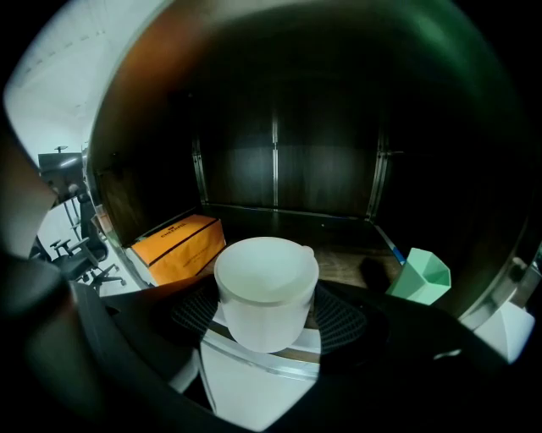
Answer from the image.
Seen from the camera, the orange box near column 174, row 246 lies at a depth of 16.2 centimetres.
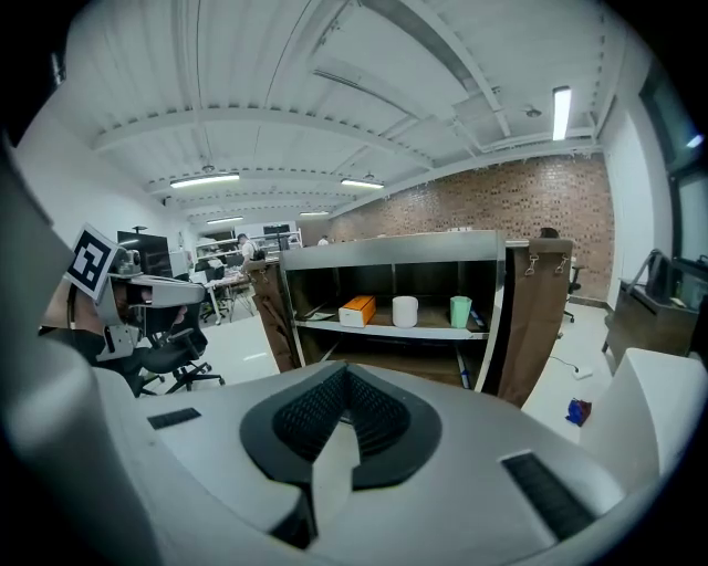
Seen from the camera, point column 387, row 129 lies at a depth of 208.2 centimetres.
